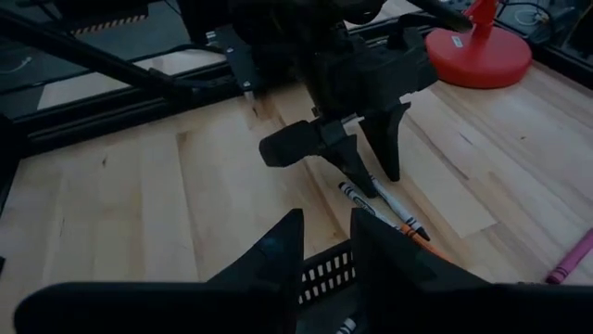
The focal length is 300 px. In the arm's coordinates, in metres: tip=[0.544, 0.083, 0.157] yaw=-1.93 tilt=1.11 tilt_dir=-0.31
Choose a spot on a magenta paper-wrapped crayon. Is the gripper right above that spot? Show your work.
Magenta paper-wrapped crayon: at (575, 255)
Going straight down, the gripper lands: below the image
Gap right in the image ≈ 0.204 m
Gap up in the image ≈ 0.056 m
Image right, in the arm's axes = (cos(yaw), sin(yaw)) = (cos(-1.93), sin(-1.93)) = (-0.352, -0.936)
Image up, in the arm's axes = (-sin(yaw), cos(yaw)) = (0.936, -0.352)
Move = gap right × image right + gap up × image up = 0.204 × (-0.352, -0.936) + 0.056 × (0.936, -0.352) = (-0.019, -0.211) m
Target = tip + move = (0.544, 0.083) + (-0.019, -0.211) = (0.525, -0.128) m
Length of the move = √((-0.019)² + (-0.211)²) = 0.212 m
Lined up (within 0.02 m)? 0.212 ≥ 0.02, so no
